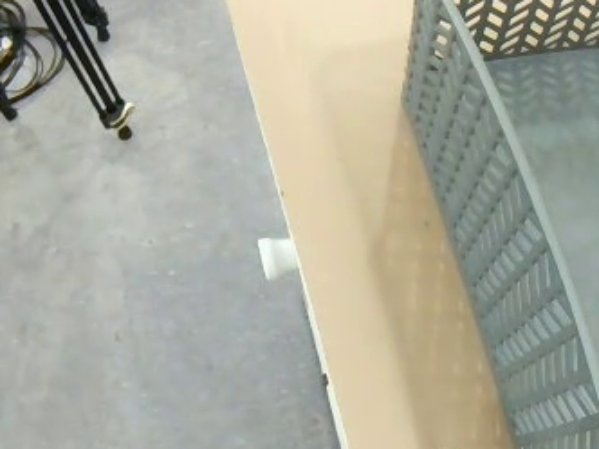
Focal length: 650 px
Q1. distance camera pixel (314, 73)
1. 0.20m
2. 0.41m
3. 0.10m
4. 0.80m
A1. 2. 0.41m

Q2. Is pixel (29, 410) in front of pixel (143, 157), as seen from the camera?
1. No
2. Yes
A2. 2. Yes

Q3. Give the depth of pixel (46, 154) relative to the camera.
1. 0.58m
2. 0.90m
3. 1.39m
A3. 3. 1.39m

